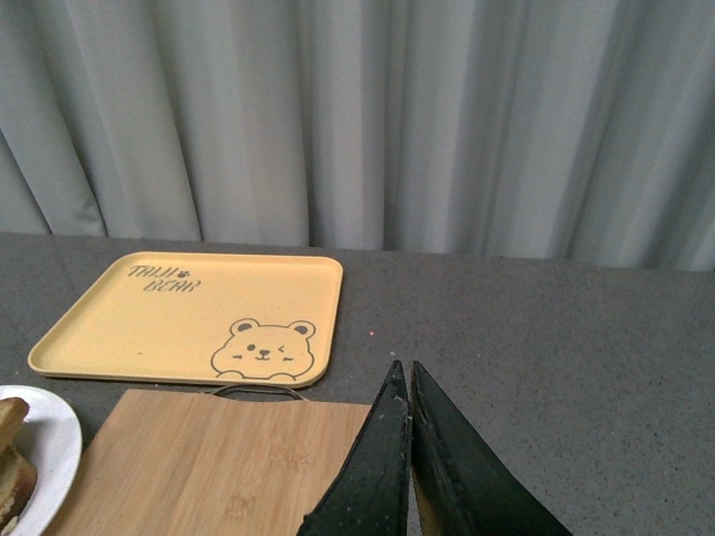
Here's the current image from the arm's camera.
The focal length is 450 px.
[request] Given 1000 millimetres, is the surface at <45, 40> nearer the camera than that? Reply YES or NO.
[reply] YES
[request] Let me know the depth of the surface at <580, 452>. (Unit: mm)
[reply] 365
[request] Can you see whether the surface at <485, 432> or the surface at <122, 278> is farther from the camera?
[reply] surface at <122, 278>
[request] How far is the surface at <503, 72> from where the picture was taken? (Unit: mm)
[reply] 537
[request] Estimate how far from the lens the surface at <600, 63> is. (Unit: mm)
[reply] 489
[request] Is the surface at <692, 296> nearer than 1100 millimetres to the camera or not? Reply YES or NO.
[reply] YES
